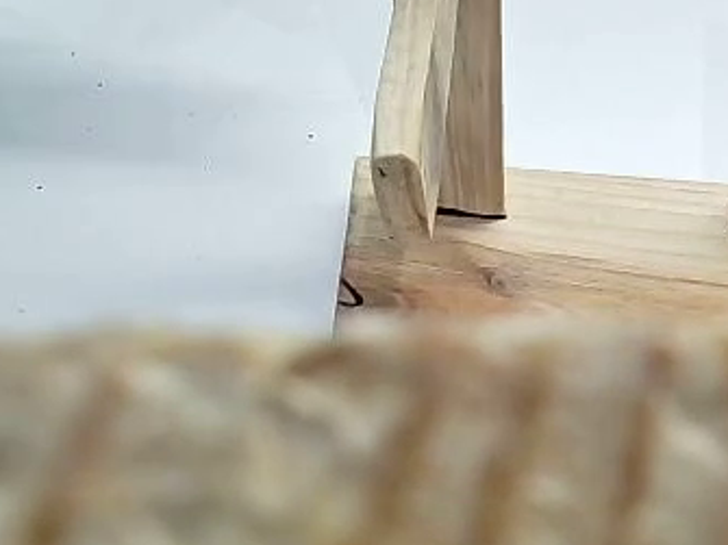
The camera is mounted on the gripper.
Prompt: What's the straight distance from pixel <368, 255> over to pixel <309, 153>? Measure in cm. A rough figure will do.
Response: approximately 8 centimeters

Prompt: Determine whether pixel <368, 255> is positioned farther from the camera than pixel <650, 491>. Answer yes or no.
Response: yes

Prompt: What's the depth of pixel <285, 507> in this frame? Measure in cm. A rough figure will do.
Response: approximately 7 centimeters

